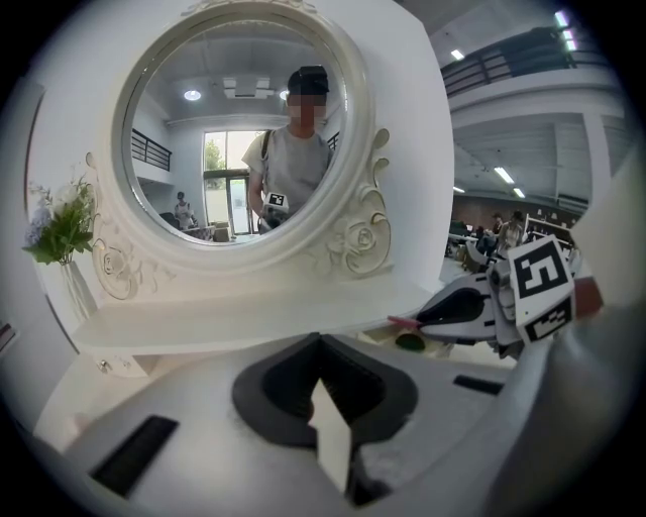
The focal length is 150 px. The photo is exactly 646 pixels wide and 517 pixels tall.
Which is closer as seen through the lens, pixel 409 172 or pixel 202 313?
pixel 202 313

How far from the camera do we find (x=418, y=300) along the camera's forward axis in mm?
257

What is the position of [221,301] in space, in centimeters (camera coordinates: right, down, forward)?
(-18.5, 8.0, 24.8)

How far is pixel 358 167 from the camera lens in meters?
0.25

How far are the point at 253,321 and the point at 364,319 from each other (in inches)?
6.52

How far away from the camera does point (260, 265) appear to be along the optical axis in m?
0.25

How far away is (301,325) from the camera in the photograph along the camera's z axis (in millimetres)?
202

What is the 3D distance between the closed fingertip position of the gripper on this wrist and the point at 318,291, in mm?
182

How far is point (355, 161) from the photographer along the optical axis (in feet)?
0.79

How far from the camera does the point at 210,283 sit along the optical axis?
0.792 feet

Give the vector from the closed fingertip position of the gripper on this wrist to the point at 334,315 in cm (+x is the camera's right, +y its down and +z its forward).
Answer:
(1.2, 3.4, 11.4)

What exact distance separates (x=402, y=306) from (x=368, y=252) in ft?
0.42

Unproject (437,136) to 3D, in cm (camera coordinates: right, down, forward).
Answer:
(35.1, -36.9, 31.9)

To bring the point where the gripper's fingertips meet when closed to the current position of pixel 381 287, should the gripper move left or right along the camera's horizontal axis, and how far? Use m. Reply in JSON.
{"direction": "right", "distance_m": 0.118}

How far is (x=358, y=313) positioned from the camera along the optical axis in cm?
22.8

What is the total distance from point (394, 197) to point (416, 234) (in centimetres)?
14.1

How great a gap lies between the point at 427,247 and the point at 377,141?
0.34 m

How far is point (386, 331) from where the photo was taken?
0.24m

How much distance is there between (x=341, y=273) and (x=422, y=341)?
0.21 m

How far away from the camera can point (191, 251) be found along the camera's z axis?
0.21 meters

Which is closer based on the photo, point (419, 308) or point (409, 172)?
point (419, 308)

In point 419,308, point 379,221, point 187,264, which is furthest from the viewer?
point 379,221

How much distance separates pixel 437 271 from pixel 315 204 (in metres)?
0.53

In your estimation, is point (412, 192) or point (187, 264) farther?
point (412, 192)

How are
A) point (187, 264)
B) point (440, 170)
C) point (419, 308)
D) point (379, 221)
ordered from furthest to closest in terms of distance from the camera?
point (440, 170)
point (379, 221)
point (419, 308)
point (187, 264)

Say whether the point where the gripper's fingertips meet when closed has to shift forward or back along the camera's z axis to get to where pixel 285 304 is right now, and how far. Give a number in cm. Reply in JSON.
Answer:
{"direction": "forward", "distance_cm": 14.3}

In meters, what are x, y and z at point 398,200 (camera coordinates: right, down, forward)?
(0.176, -0.133, 0.315)
